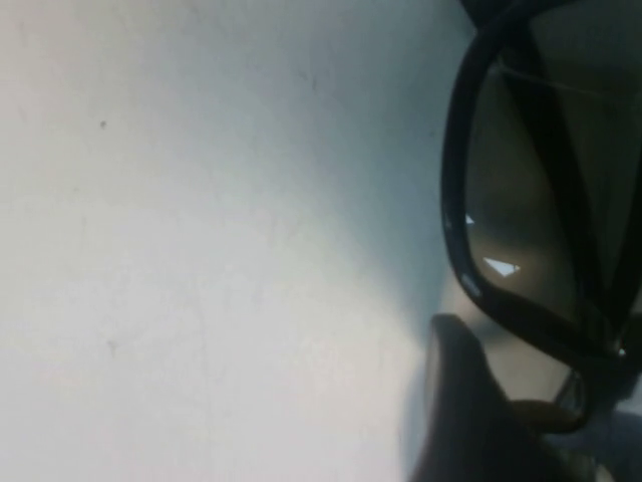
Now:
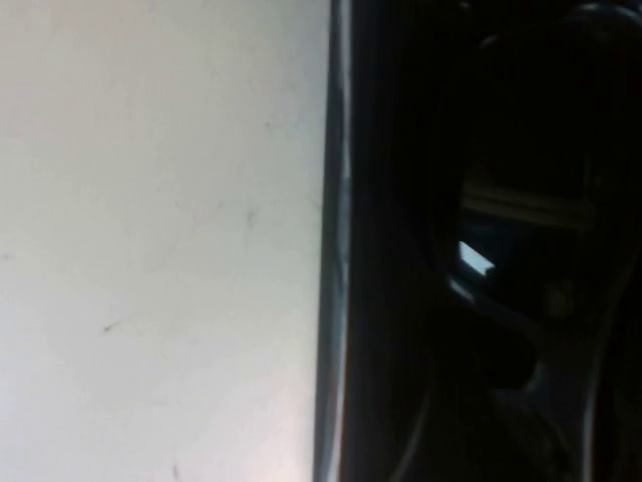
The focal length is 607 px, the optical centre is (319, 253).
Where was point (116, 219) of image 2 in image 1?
out of view
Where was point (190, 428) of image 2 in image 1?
out of view
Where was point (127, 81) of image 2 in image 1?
out of view
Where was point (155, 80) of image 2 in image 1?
out of view
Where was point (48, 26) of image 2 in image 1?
out of view
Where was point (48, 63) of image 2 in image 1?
out of view
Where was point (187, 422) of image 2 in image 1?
out of view
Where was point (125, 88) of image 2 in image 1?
out of view
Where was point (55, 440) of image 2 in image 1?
out of view
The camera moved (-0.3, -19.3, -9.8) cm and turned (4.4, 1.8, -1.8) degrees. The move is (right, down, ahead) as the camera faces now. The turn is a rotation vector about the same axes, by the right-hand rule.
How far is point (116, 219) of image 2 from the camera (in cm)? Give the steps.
Match in image 1: out of view, so can't triangulate
Depth by eye ≈ 13.9 cm
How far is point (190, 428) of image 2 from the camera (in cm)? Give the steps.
Match in image 1: out of view, so can't triangulate
Depth by eye ≈ 16.1 cm
